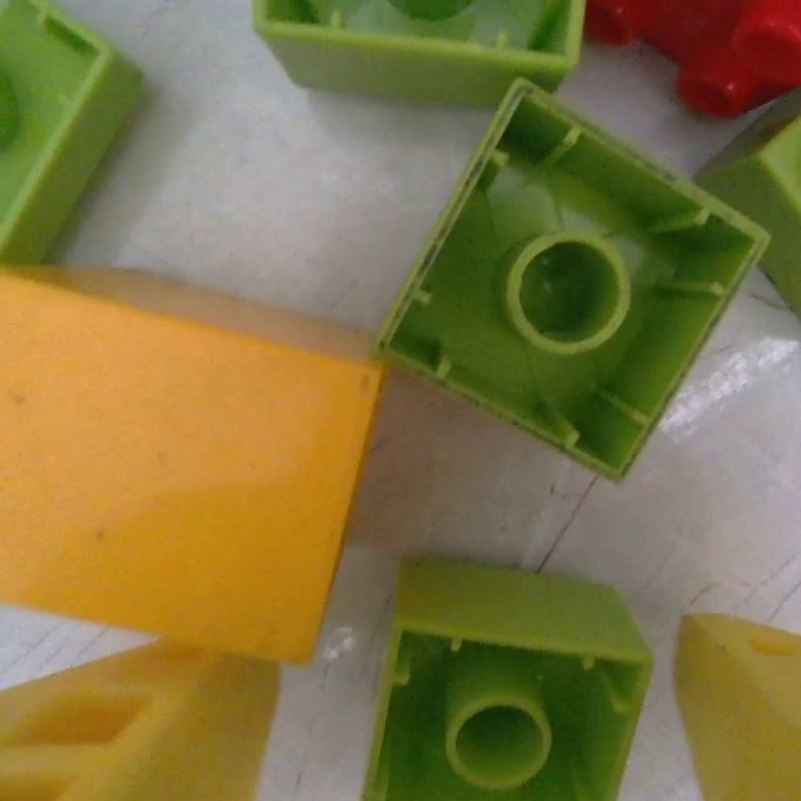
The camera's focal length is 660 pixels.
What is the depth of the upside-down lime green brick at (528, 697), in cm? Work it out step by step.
Real span ≈ 3.1 cm
Opposite edges: (386, 676), (639, 714)
Apparent span = √((639 − 386)² + (714 − 676)²) = 256 px
Depth = focal length × real span ÷ apparent span = 660 × 3.1 ÷ 256 = 8.0 cm
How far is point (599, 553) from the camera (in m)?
0.099
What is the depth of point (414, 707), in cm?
9.1
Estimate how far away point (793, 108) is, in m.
0.076
